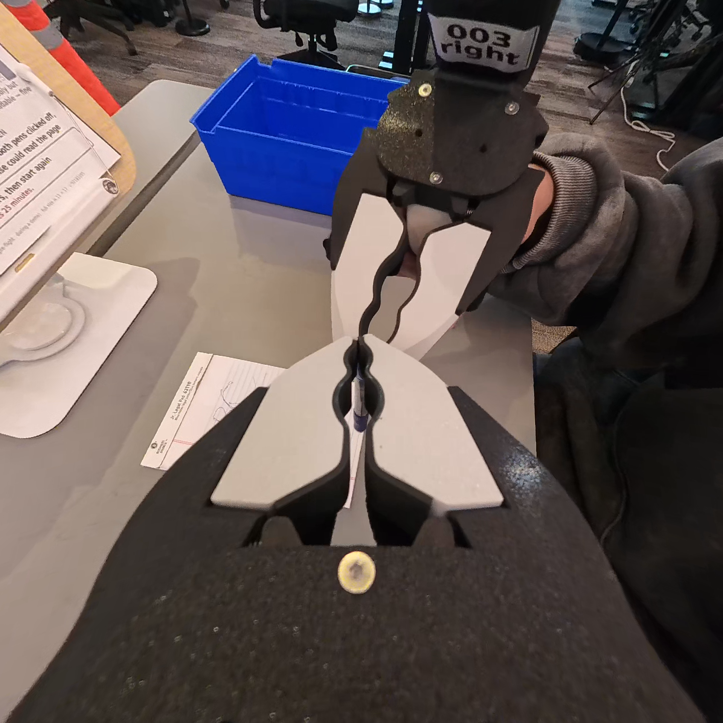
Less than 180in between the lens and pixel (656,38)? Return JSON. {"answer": true}
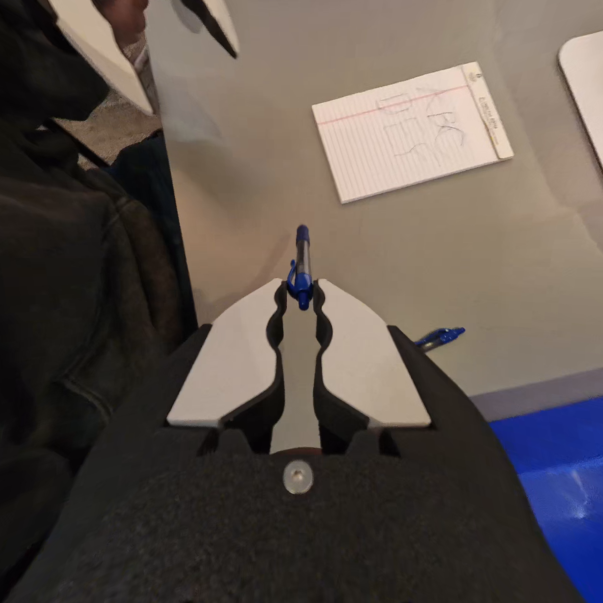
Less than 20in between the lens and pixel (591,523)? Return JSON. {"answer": true}
